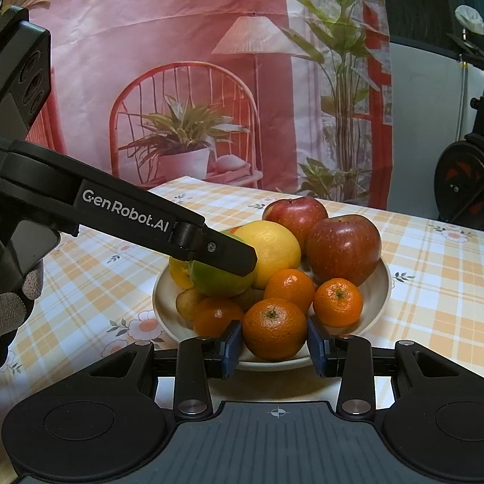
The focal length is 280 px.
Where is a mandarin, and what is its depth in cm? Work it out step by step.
Location: (275, 328)
Edge pixels: (274, 297), (274, 362)
Apparent size = 362 - 297 = 65 px
True size: about 3.3 cm
Depth = focal length * true size / apparent size = 280 * 3.3 / 65 = 14.2 cm
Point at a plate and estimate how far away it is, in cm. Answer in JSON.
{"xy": [385, 276], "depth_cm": 21.1}
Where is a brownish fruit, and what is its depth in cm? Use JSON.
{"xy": [187, 303], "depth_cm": 19.9}
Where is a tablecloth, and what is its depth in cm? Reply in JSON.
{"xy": [474, 298], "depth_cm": 20.8}
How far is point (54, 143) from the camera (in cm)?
50.3
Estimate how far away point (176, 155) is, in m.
0.669
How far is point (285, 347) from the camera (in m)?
0.131
